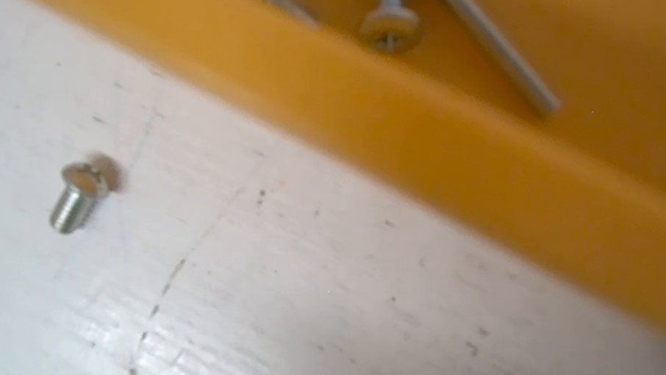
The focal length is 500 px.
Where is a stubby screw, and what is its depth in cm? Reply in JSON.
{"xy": [87, 186], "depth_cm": 9.6}
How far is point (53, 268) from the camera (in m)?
0.102
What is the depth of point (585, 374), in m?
0.087
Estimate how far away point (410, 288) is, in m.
0.091
